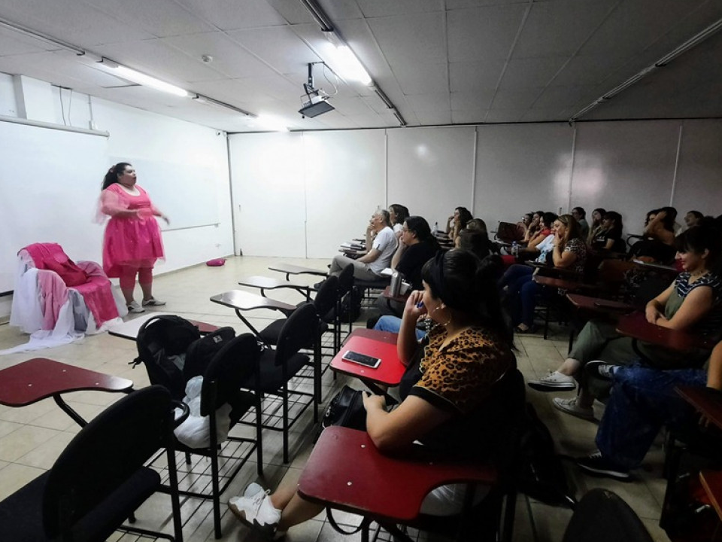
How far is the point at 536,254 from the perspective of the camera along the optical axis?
5.34 metres

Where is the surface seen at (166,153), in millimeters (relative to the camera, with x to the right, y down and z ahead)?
(-3458, -2087, 6832)

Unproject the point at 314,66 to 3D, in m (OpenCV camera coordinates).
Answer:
(-0.49, -2.22, 4.10)

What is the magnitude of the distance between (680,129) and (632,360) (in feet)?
21.4

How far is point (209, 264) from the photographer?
7.81m

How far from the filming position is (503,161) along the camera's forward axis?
24.0 feet

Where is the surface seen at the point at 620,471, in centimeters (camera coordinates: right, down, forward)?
(141, 109, 200)

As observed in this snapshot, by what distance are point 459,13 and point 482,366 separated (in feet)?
9.24

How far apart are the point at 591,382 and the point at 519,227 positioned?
195 inches

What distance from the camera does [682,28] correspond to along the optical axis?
2.94m

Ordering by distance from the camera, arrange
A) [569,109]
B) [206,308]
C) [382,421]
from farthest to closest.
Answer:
[569,109] → [206,308] → [382,421]

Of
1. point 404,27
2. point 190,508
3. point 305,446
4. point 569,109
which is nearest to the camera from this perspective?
point 190,508

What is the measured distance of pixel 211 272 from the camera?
7.19 meters

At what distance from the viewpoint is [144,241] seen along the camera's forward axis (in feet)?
16.0

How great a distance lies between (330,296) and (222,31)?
2.45 meters

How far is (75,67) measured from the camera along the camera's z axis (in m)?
4.19

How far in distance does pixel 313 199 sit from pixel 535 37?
5769 mm

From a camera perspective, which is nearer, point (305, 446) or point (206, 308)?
point (305, 446)

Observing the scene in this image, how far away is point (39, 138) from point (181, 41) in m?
2.43

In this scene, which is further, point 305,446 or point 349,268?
point 349,268

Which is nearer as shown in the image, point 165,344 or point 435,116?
point 165,344

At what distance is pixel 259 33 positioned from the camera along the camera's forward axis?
3.26 metres

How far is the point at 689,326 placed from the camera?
6.88 ft
